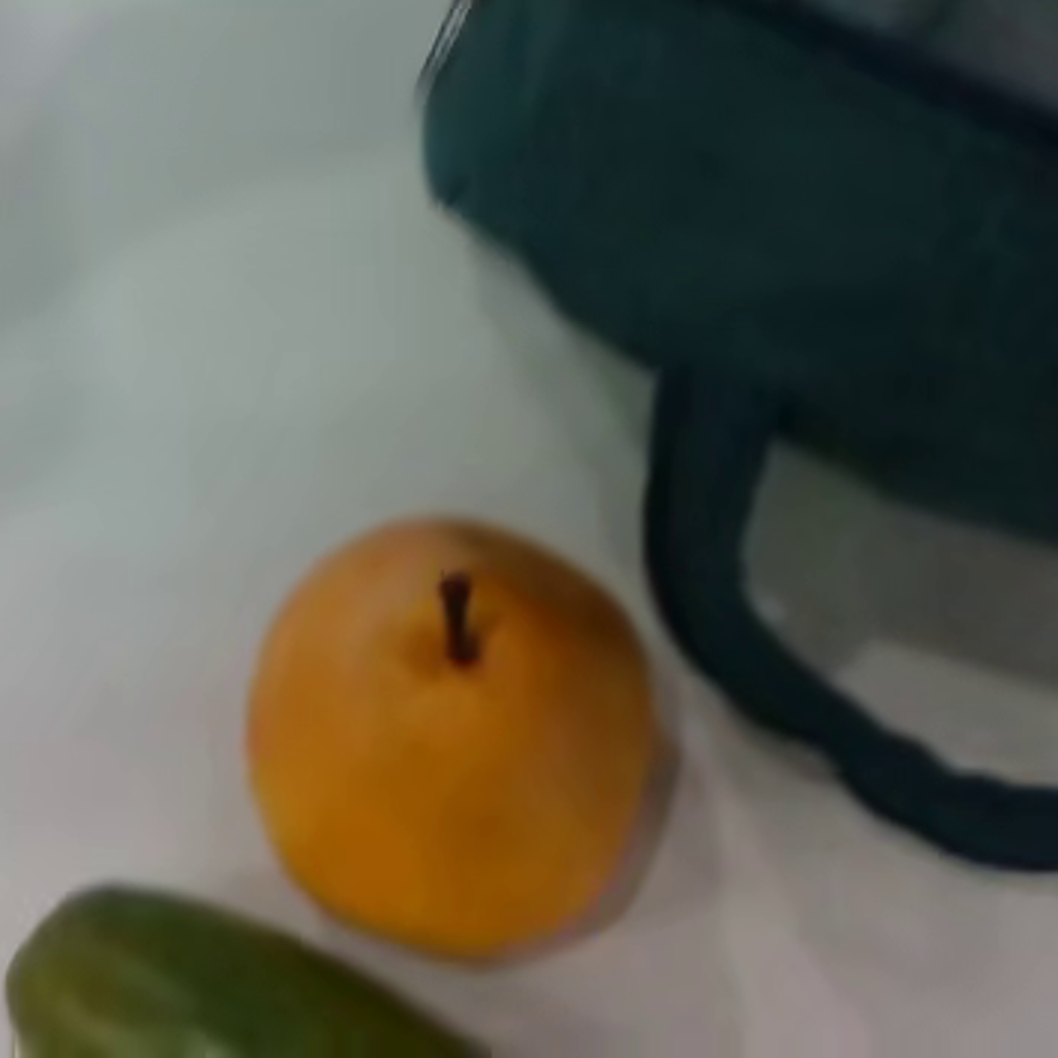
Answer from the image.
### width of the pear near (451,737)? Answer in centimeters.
Probably around 7.2 cm.

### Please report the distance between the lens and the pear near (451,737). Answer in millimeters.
284 mm, roughly.

